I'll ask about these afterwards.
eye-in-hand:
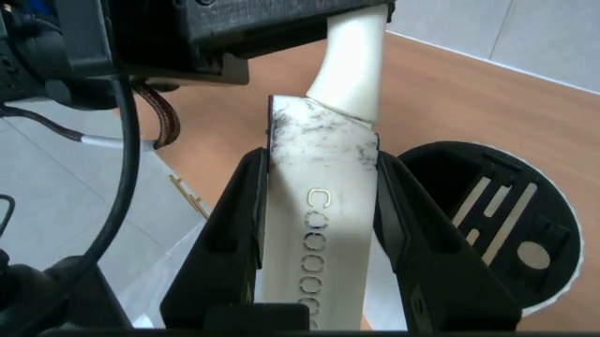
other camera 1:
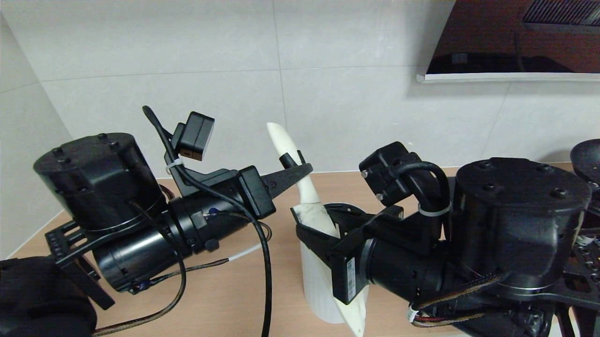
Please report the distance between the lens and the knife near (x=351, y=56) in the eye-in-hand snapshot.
119 mm
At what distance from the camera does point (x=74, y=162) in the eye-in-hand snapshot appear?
905 mm
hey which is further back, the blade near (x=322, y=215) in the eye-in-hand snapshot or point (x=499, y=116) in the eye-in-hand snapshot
point (x=499, y=116) in the eye-in-hand snapshot
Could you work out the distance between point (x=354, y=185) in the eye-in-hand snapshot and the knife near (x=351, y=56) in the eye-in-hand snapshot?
50 mm
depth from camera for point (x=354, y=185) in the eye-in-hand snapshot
121 mm
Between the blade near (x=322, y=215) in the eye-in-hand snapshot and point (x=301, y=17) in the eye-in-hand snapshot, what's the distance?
77 mm
